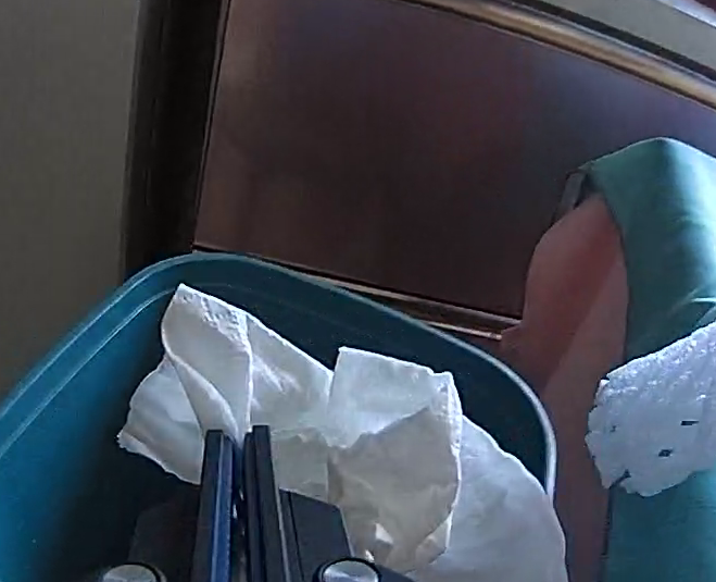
Pixel (607, 558) lies at roughly 22.7 centimetres from the camera.
Between pixel (108, 408) and pixel (217, 518), the distance is 19.7 centimetres.
Relative to the camera, pixel (303, 518) sits at a depth of 9.7 centimetres.
